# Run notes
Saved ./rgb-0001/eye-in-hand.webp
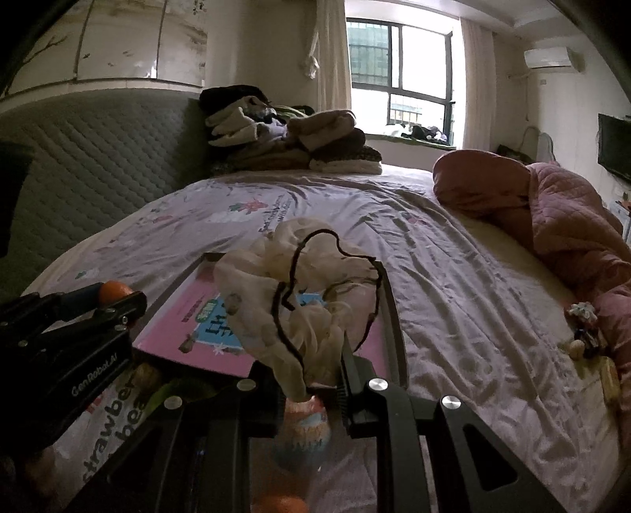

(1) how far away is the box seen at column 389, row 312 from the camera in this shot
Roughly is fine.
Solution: ~281 mm
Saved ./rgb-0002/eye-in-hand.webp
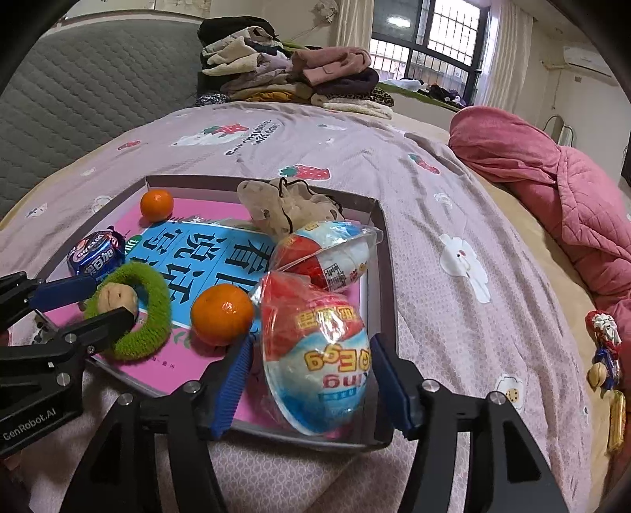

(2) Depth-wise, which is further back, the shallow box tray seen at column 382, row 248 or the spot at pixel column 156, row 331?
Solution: the shallow box tray seen at column 382, row 248
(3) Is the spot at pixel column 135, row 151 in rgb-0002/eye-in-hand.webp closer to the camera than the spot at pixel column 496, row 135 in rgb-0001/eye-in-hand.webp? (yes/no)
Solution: yes
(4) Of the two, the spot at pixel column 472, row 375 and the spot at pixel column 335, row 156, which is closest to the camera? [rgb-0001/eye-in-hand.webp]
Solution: the spot at pixel column 472, row 375
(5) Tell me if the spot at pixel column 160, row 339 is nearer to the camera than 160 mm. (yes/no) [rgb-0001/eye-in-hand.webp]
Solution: no
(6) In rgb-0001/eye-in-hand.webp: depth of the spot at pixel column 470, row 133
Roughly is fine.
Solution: ~1961 mm
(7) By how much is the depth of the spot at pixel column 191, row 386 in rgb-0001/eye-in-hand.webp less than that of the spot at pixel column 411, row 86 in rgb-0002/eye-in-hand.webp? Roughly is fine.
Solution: 1708 mm
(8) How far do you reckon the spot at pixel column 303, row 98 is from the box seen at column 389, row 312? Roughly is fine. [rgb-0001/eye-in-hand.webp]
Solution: ~2760 mm
